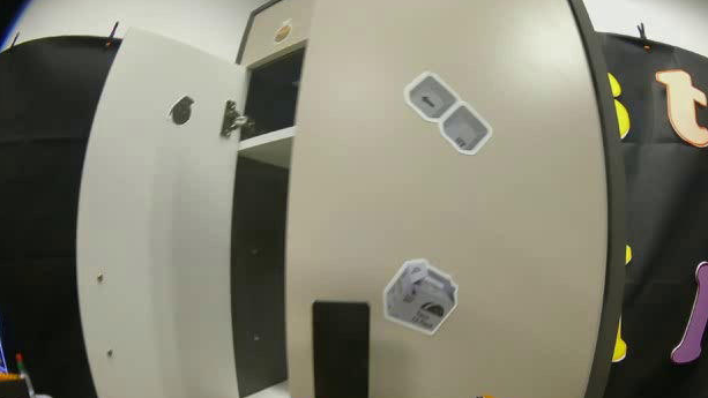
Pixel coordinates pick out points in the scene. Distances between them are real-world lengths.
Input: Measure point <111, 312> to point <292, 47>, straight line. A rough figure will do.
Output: about 47 cm
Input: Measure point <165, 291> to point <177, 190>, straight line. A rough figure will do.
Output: about 14 cm
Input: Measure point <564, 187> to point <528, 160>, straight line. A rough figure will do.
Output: about 4 cm
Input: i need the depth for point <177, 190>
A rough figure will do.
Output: about 40 cm
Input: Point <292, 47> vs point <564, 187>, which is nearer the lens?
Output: point <564, 187>
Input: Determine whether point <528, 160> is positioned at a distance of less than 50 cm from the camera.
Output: yes
